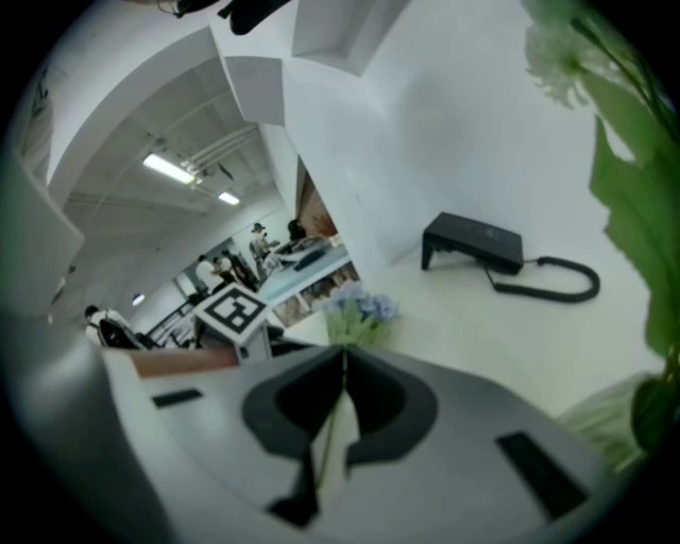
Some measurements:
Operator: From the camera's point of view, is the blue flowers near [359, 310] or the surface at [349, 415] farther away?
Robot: blue flowers near [359, 310]
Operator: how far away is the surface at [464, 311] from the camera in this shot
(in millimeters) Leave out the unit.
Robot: 206
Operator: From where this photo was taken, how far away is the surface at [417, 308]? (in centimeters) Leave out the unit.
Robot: 26.5
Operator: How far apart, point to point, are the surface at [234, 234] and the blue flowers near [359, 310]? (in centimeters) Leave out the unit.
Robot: 580.4
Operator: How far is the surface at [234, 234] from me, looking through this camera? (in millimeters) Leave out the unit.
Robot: 4623
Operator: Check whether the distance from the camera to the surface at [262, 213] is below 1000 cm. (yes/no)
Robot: Yes
